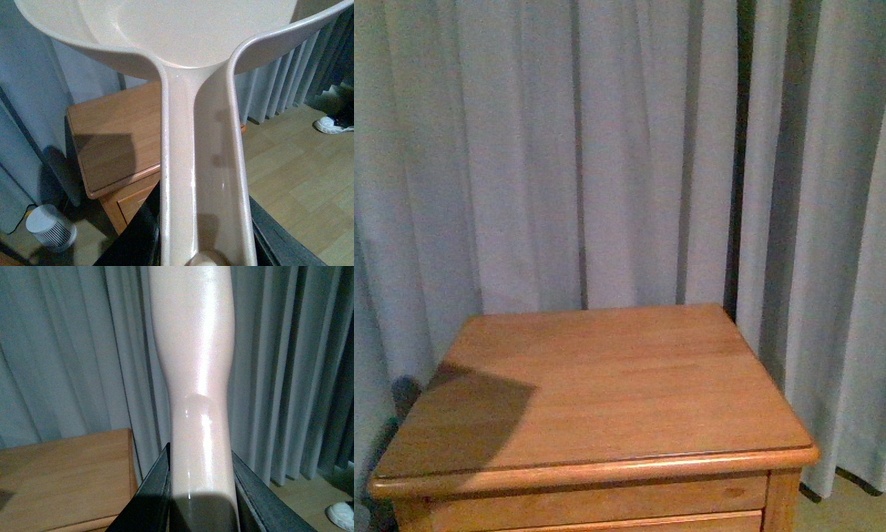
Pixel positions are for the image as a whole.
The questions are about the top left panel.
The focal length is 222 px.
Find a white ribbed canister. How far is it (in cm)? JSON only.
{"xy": [49, 228], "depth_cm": 78.4}
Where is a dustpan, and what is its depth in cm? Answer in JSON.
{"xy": [202, 167], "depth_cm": 9.0}
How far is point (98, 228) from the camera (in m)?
0.936
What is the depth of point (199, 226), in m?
0.083
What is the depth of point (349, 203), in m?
1.001
